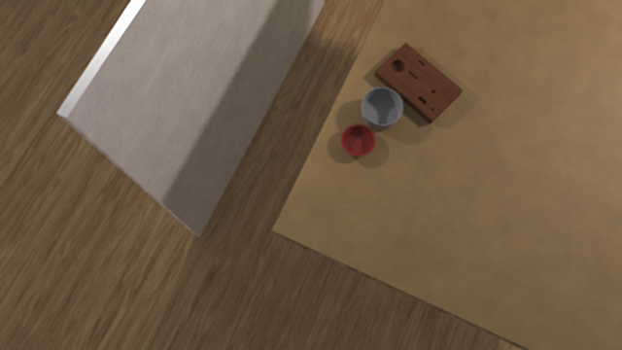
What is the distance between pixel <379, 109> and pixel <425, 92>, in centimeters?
about 10.8 centimetres
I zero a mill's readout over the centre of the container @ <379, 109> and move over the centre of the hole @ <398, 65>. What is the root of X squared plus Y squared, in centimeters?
about 11.6 centimetres
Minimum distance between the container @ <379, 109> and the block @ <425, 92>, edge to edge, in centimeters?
about 1.7 centimetres
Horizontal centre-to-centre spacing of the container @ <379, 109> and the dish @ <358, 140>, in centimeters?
about 8.9 centimetres
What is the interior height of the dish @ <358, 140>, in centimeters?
about 1.7 centimetres
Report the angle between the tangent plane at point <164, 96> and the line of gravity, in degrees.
about 0°
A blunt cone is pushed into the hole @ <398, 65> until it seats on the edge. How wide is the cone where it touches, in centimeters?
about 3.1 centimetres
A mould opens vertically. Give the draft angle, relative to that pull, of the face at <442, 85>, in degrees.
about 90°
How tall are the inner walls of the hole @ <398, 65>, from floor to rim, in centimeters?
about 1.2 centimetres
